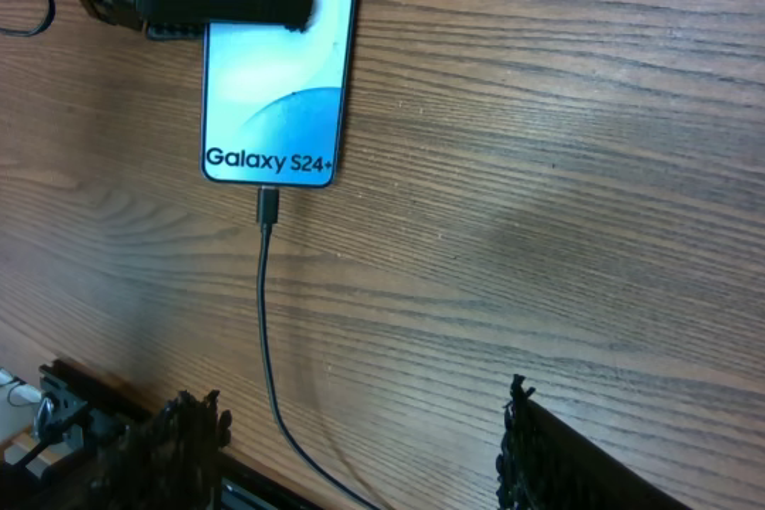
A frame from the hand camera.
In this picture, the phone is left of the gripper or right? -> Going by the photo, left.
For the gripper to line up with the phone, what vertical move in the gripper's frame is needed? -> Jog 5.8 cm up.
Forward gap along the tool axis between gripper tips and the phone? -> About 21.2 cm.
